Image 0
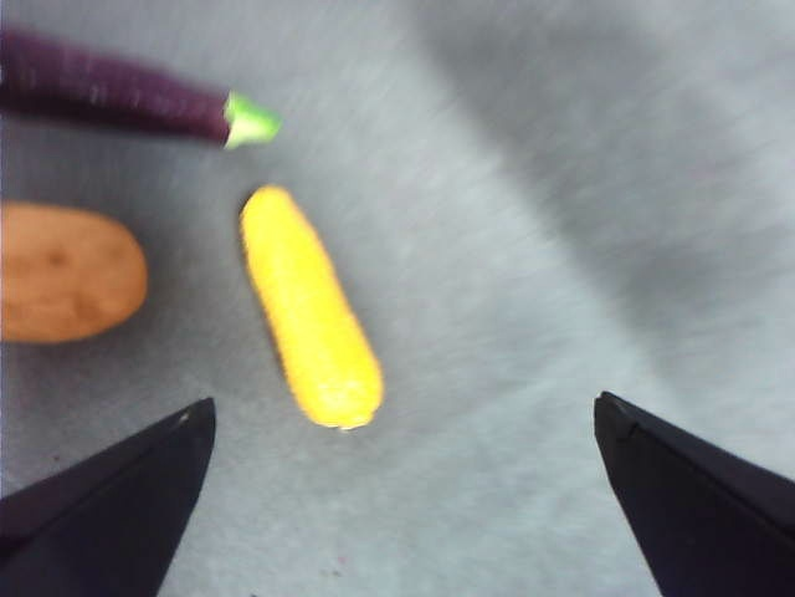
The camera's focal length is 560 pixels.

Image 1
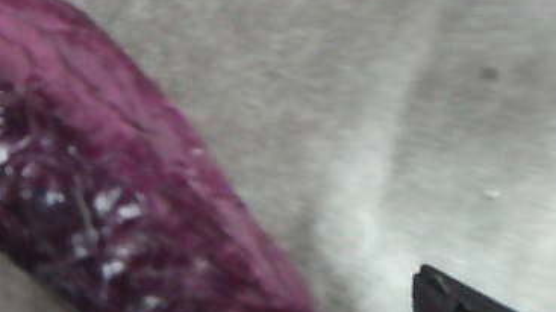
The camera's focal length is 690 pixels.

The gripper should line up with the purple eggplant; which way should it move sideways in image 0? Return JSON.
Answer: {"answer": "left"}
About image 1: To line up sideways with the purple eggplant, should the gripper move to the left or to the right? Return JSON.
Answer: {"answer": "left"}
